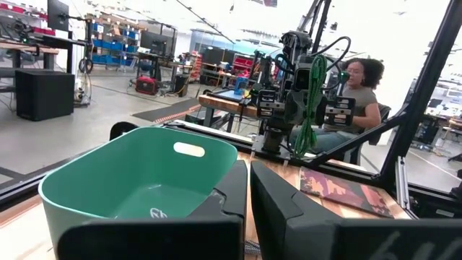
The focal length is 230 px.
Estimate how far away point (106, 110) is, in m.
3.681
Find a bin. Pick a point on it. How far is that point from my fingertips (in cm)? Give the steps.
Where the fingertips would meet: at (254, 172), depth ≈ 11.0 cm
Bin: at (137, 177), depth ≈ 43.0 cm
Ahead = object depth - fingertip depth = 43.0 - 11.0 = 32.0 cm
Right of the fingertips ≈ -18.5 cm
Down from the fingertips ≈ 6.5 cm
Distance = √(ahead² + right² + down²) = √(32.0² + (-18.5)² + 6.5²) = 37.5 cm
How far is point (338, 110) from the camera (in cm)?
44.5
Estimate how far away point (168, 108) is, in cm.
442.0
